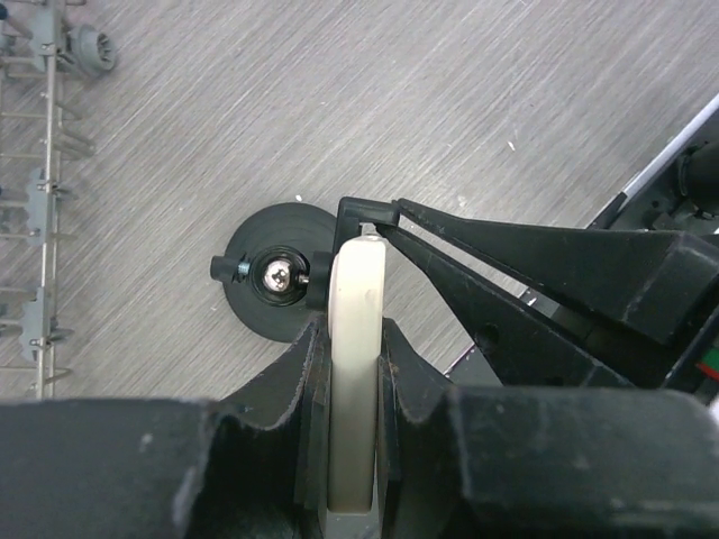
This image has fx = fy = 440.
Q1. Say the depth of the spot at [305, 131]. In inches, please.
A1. 14.4 inches

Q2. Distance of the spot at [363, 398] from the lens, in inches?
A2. 4.2 inches

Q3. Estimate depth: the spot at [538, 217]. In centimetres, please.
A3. 37.6 centimetres

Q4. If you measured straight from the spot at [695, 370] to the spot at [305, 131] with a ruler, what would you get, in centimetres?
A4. 32.9 centimetres

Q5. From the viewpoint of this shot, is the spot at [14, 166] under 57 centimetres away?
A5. yes

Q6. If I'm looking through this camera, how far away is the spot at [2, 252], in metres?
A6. 0.348 metres

